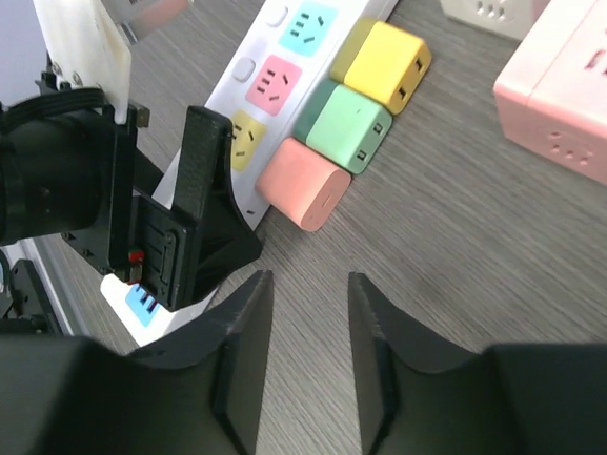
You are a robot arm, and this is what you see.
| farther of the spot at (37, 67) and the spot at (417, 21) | spot at (37, 67) |
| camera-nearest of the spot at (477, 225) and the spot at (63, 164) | spot at (63, 164) |
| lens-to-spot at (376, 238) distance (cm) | 24 |
